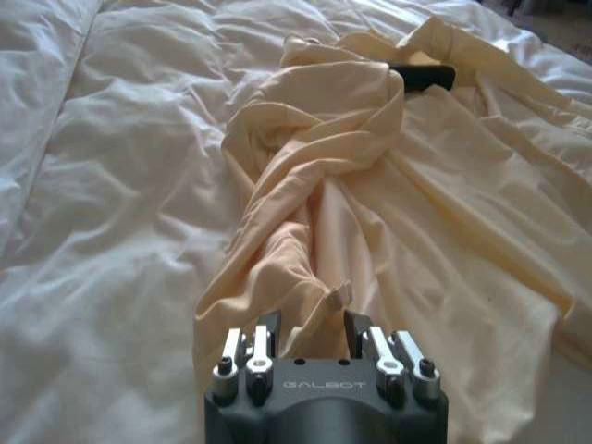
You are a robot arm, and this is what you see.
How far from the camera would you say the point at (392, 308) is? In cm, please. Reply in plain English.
The depth of the point at (392, 308) is 27.0 centimeters.

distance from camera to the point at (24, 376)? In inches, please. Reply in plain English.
The camera sees the point at (24, 376) at a depth of 10.1 inches.

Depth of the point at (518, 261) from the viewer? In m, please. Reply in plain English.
From where the picture was taken, the point at (518, 261) is about 0.280 meters away.

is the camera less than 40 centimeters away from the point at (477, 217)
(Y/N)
Y

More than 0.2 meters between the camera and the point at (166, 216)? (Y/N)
Y

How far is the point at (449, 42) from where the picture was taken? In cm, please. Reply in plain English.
The distance from the camera to the point at (449, 42) is 57.9 centimeters.

